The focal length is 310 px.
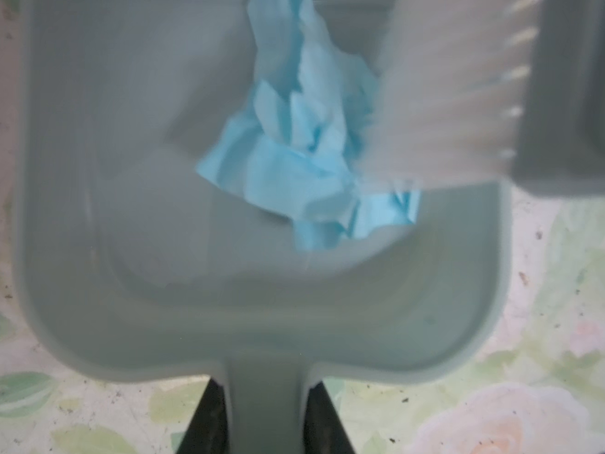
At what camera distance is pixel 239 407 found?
0.07m

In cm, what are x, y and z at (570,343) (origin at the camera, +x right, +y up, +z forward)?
(11.0, -4.4, 14.7)

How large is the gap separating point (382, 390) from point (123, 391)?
0.11m

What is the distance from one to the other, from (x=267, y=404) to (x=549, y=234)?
0.12 meters

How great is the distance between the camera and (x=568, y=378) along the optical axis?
15.3cm

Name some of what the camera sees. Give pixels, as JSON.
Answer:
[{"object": "dustpan", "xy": [121, 177]}, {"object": "white bristles", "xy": [451, 95]}]

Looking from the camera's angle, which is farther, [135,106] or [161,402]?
[161,402]

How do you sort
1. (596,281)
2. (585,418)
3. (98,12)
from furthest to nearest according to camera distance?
(585,418) > (596,281) > (98,12)

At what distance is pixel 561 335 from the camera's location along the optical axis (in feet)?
0.48

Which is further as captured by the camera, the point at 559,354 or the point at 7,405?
the point at 559,354

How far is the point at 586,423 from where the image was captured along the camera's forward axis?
0.16 meters

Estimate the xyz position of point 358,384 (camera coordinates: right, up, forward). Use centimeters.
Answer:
(2.2, -6.2, 14.0)

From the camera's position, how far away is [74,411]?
4.91 inches

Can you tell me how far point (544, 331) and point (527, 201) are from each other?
5.5 centimetres

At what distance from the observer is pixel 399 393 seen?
144mm

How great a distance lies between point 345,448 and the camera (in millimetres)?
69

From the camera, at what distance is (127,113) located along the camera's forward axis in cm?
8.8

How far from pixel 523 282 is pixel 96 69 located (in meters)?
0.17
